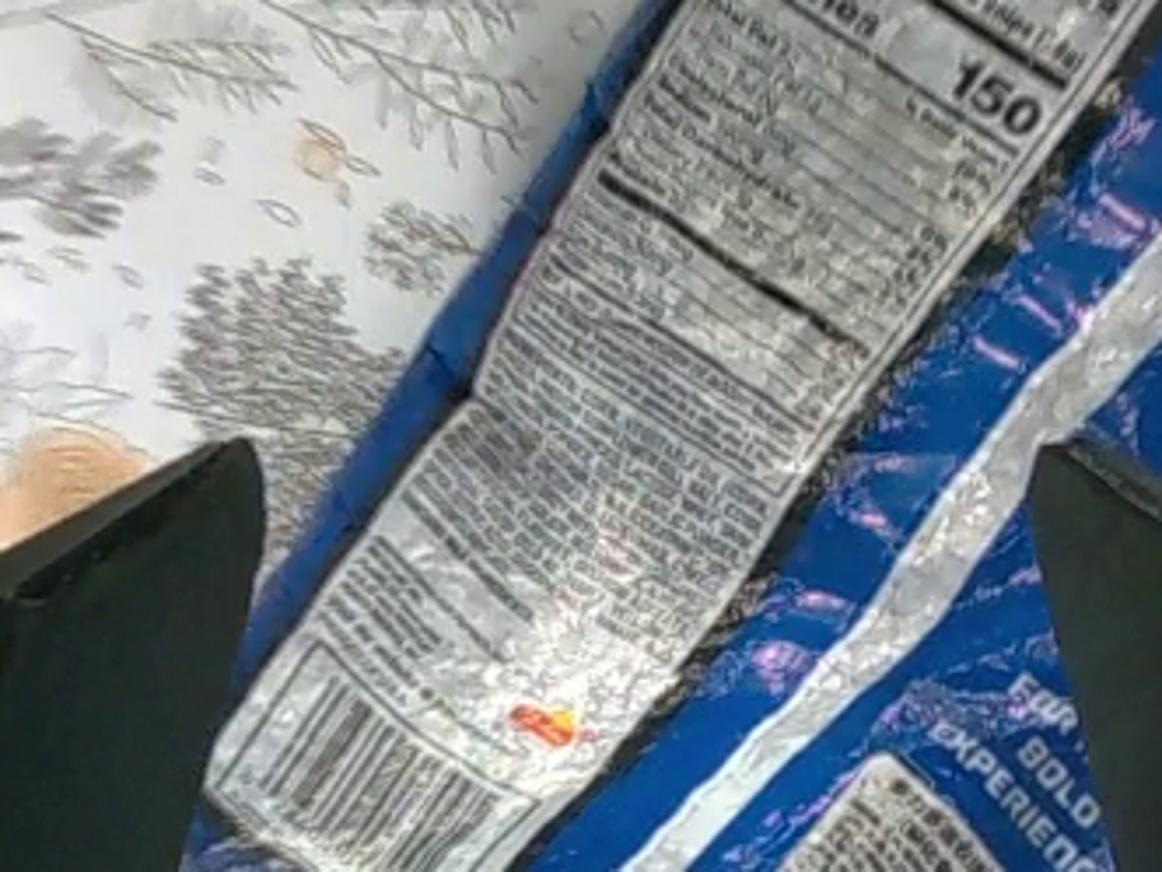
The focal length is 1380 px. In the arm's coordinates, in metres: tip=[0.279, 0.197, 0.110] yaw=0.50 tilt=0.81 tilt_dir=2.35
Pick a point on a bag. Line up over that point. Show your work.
Bag: at (1125, 54)
Going straight down, the gripper lands at: (790, 370)
Gap right in the picture ≈ 0.051 m
Gap up in the picture ≈ 0.050 m
Picture right, in the arm's axes = (cos(yaw), sin(yaw)) = (cos(0.50), sin(0.50)) = (0.878, 0.479)
Picture up, in the arm's axes = (-sin(yaw), cos(yaw)) = (-0.479, 0.878)
Move = gap right × picture right + gap up × picture up = 0.051 × (0.878, 0.479) + 0.050 × (-0.479, 0.878) = (0.021, 0.068) m
New position = tip + move = (0.279, 0.197) + (0.021, 0.068) = (0.300, 0.265) m
Length of the move = √(0.021² + 0.068²) = 0.071 m
Lined up to begin with (within 0.02 m)? 0.071 ≥ 0.02, so no
